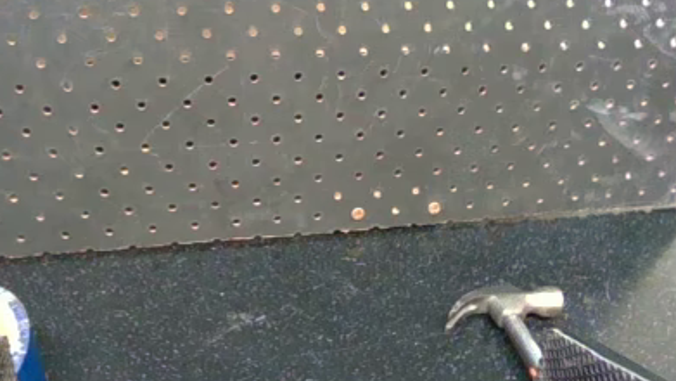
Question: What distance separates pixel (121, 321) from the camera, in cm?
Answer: 29.3 cm.

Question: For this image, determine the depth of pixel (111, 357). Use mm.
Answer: Close to 273 mm.

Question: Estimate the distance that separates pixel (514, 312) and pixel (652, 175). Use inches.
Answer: Somewhere around 7.1 in.

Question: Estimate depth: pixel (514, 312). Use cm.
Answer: Roughly 30.9 cm from the viewpoint.

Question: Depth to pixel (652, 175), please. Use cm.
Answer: Approximately 41.6 cm.

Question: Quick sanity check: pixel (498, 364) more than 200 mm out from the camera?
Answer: yes

